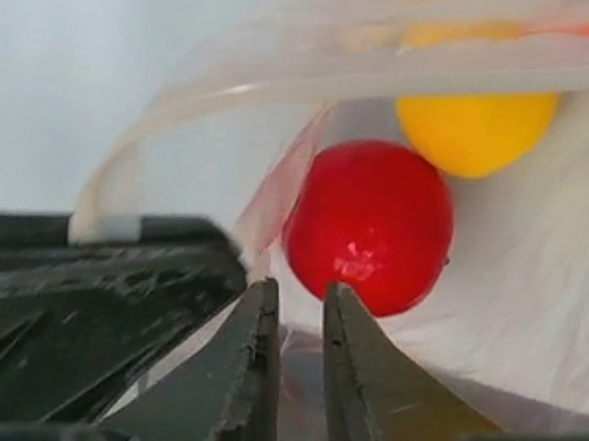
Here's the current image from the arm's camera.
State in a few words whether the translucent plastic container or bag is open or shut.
It is open.

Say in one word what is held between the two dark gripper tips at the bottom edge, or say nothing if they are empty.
Nothing

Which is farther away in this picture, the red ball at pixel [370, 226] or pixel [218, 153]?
pixel [218, 153]

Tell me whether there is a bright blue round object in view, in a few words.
No, there isn't.

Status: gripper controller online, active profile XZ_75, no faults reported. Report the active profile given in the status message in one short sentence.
The active profile is XZ_75.

